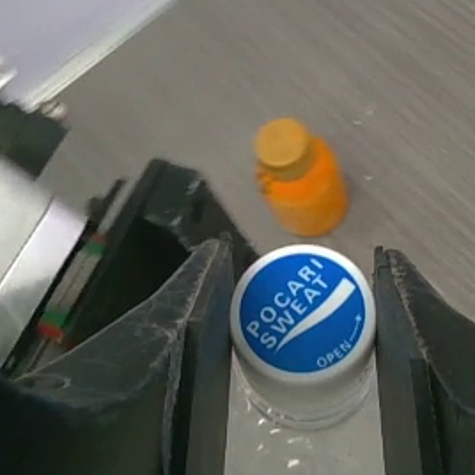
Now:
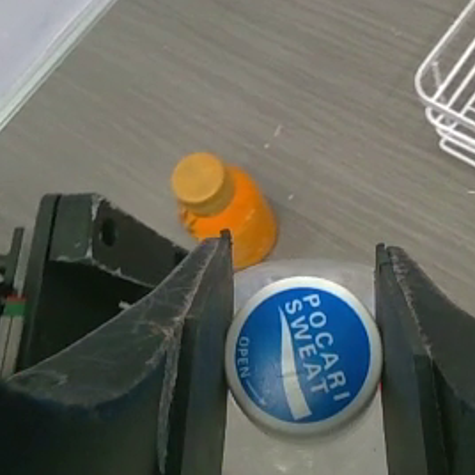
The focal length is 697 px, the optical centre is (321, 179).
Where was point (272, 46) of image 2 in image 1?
[383, 25]
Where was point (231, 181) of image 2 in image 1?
[313, 152]
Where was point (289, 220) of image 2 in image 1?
[361, 201]
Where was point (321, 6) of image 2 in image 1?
out of view
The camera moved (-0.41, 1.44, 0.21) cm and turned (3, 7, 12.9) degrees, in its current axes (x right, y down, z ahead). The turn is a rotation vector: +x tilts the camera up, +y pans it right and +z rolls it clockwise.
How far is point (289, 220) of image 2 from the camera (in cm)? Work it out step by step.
Match in image 1: (361, 201)
Lens distortion: small
With the camera's turn undone = (361, 201) rotated by (-3, -7, -12.9) degrees = (284, 237)
Shift in y = 237 - 220 = 17 px
Pixels from centre = 237 - 179 = 58 px
Depth = (focal length × move down - pixels from centre × move ahead) / shift = (697 × 1.44 - 58 × 0.21) / 17 = (1003.68 - 12.18) / 17 = 991.5 / 17 = 58.3 cm
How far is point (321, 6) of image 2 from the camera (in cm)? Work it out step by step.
Match in image 1: out of view, so can't triangulate
Estimated depth ≈ 67.1 cm
